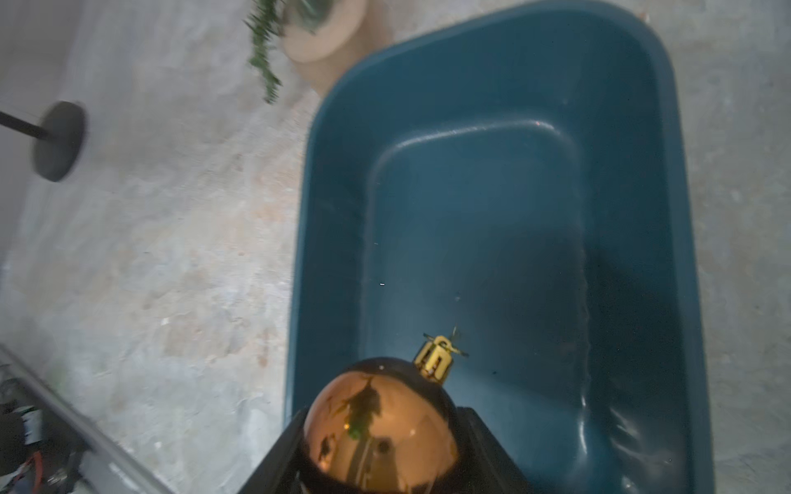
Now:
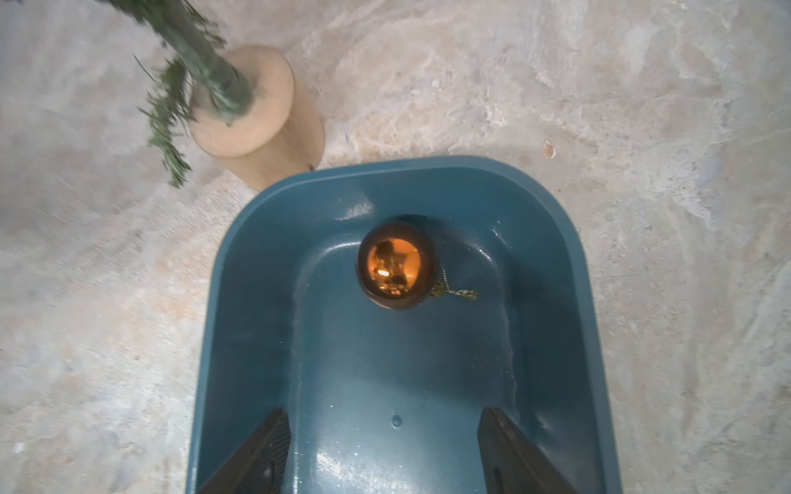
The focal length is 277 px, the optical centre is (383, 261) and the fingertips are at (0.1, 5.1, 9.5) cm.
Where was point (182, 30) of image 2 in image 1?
out of view
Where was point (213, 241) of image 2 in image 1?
[297, 156]
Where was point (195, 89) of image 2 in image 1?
[286, 7]
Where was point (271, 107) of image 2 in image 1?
[348, 10]
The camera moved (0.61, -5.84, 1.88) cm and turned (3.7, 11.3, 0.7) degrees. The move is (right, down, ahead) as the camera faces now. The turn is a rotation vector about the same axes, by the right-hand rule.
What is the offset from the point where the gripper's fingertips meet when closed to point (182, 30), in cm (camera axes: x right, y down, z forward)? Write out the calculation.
Match in image 1: out of view, so can't triangulate
Depth by eye: about 13.3 cm
Right of the camera: about -9.6 cm
Down from the camera: about -10.4 cm
From the fingertips = (right, down, depth) - fingertips = (-9.6, -10.4, 13.3) - (0.1, 5.1, 9.5) = (-9.7, -15.5, 3.8) cm
If I closed now, would that point be between the fingertips? no
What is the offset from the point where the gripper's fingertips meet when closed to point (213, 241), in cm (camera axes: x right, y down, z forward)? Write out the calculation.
Match in image 1: (297, 156)
Lens distortion: small, but non-square pixels can throw off triangulation
Depth by eye: about 22.3 cm
Right of the camera = (x - centre x) * depth / focal length = (213 - 383) * 22.3 / 277 = -13.7 cm
Down from the camera = (y - centre y) * depth / focal length = (241 - 261) * 22.3 / 277 = -1.6 cm
From the fingertips = (right, down, depth) - fingertips = (-13.7, -1.6, 22.3) - (0.1, 5.1, 9.5) = (-13.8, -6.7, 12.8) cm
If I closed now, would that point be between the fingertips? no
